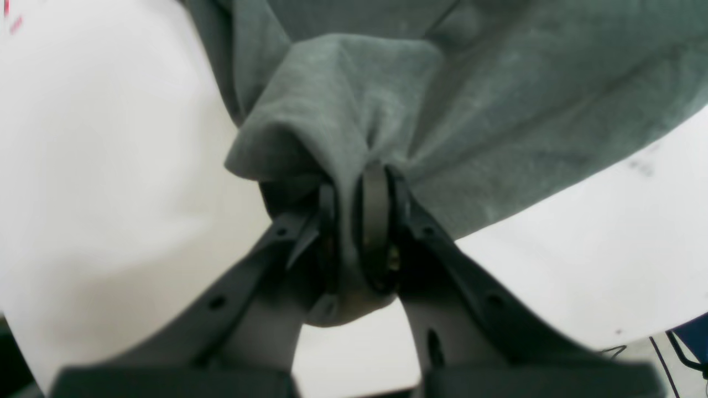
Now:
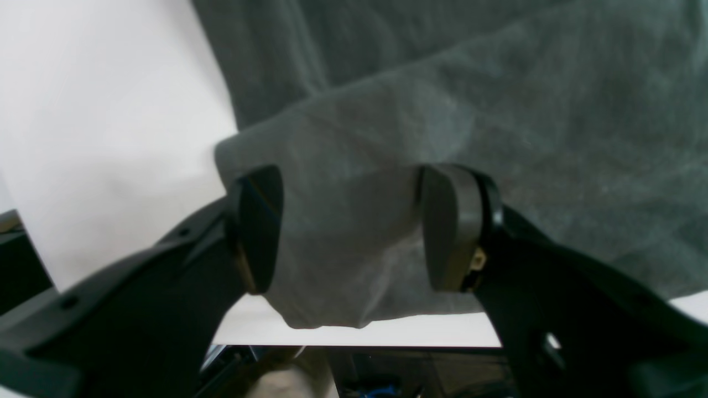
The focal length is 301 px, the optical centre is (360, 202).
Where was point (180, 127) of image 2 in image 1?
[159, 237]
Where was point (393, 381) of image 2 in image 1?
out of view
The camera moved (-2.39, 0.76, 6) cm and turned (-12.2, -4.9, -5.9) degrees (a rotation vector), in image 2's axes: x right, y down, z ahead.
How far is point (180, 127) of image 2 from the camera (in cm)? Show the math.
Match in image 1: (159, 237)
Lens distortion: small
Without the rotation = (159, 237) rotated by (12.2, 4.9, 5.9) degrees = (194, 154)
Parallax in y = 154 - 127 = 27 px
Pixels from centre = 154 - 202 = -48 px
Depth = (focal length × move down - pixels from centre × move ahead) / parallax = (301 × 0.76 - (-48) × 6) / 27 = (228.76 - (-288)) / 27 = 516.76 / 27 = 19.1 cm
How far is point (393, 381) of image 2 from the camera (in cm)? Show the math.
Match in image 1: out of view, so can't triangulate
Estimated depth ≈ 58.5 cm
